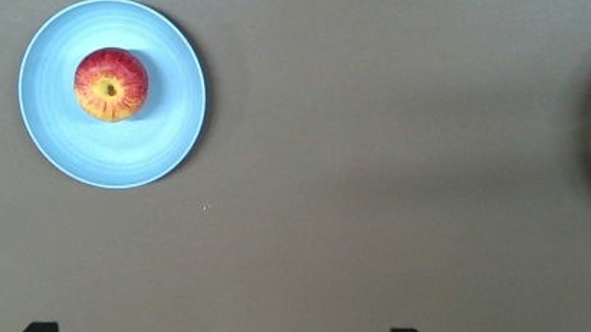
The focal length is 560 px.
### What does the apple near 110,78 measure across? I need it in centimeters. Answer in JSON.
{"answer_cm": 7.0}

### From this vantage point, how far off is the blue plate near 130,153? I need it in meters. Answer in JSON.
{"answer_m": 0.608}

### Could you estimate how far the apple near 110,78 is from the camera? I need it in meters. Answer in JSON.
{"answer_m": 0.534}

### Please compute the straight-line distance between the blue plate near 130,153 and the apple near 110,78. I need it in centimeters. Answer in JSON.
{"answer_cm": 10.4}

